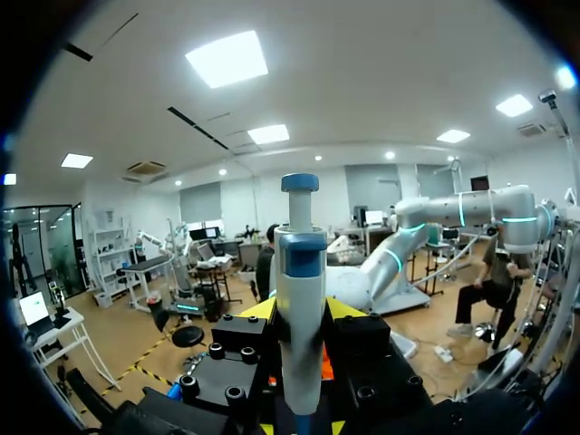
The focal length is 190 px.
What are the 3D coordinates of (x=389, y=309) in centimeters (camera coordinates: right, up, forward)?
(104.3, -95.9, 191.9)

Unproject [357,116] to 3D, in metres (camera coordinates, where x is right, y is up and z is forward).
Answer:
(0.876, 1.669, 2.469)

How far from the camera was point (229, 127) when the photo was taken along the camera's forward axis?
239.6 cm

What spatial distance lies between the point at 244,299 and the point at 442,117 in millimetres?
4442

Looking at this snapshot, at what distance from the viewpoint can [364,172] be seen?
5.285 meters

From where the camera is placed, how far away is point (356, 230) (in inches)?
190.81

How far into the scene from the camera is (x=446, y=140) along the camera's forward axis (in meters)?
3.145

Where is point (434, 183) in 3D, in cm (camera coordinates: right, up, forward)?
(447.9, 144.2, 513.0)

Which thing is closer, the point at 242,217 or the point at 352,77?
the point at 352,77

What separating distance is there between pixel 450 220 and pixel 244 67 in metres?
1.774

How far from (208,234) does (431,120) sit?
241.09 inches

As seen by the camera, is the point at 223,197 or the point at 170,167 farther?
the point at 223,197

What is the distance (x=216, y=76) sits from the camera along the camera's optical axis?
1.182 metres

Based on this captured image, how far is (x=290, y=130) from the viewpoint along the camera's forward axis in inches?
112.86

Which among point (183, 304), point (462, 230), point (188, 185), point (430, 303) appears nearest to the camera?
point (430, 303)

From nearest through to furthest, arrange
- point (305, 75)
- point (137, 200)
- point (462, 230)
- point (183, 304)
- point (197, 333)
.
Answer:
1. point (197, 333)
2. point (305, 75)
3. point (183, 304)
4. point (462, 230)
5. point (137, 200)

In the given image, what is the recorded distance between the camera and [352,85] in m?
1.663

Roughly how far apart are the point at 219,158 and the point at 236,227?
93.29 inches

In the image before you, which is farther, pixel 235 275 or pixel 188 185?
pixel 188 185

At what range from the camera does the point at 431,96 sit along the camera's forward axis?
1596mm

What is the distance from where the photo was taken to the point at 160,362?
3.858 feet

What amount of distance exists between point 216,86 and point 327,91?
4.053 feet

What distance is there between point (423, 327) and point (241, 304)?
98.42 inches
